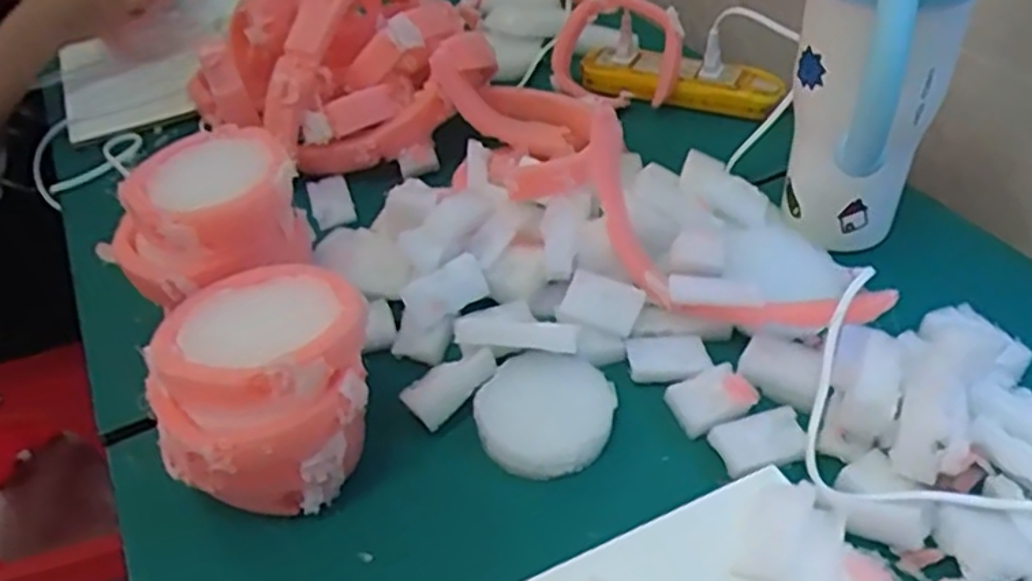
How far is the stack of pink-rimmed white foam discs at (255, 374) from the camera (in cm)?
43.9
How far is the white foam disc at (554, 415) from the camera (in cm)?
47.2
